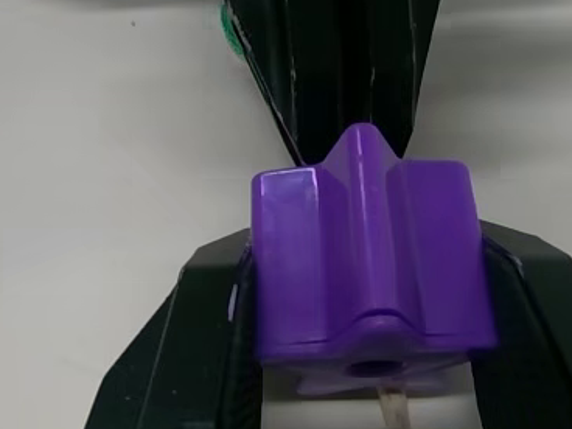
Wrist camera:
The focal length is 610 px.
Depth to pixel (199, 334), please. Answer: 2.6 in.
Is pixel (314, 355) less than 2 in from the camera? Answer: No.
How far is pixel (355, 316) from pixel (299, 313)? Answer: 0.3 in.
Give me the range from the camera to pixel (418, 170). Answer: 3.2 in.
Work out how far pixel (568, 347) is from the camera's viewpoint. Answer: 2.5 in.
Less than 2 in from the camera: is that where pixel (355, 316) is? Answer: No.
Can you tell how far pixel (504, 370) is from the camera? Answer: 2.9 in.
